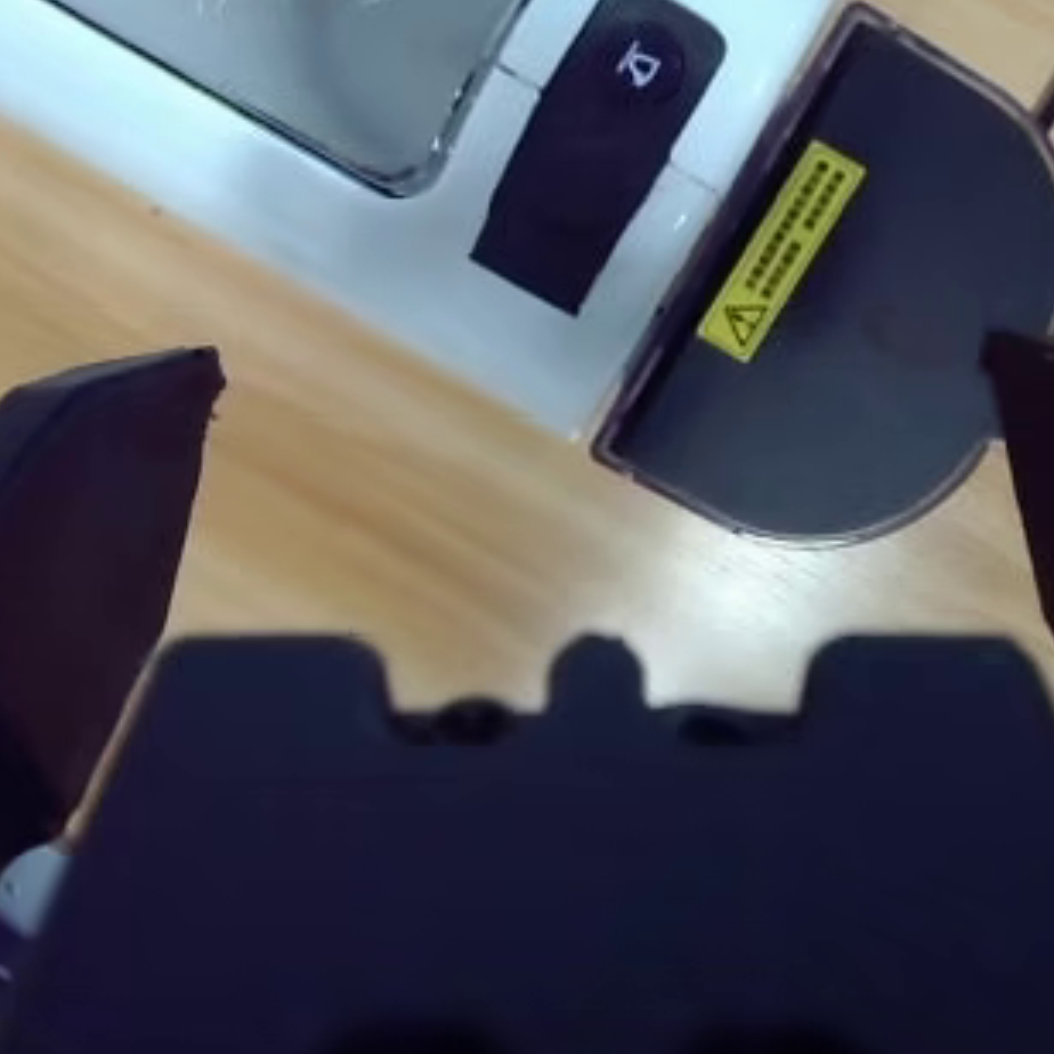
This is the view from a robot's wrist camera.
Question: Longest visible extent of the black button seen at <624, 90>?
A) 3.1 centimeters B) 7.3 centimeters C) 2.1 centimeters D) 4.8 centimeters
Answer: D

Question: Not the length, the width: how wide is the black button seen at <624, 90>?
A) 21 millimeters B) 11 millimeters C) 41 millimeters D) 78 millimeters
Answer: A

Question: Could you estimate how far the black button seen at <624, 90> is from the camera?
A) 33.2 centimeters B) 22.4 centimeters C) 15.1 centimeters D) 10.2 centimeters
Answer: C

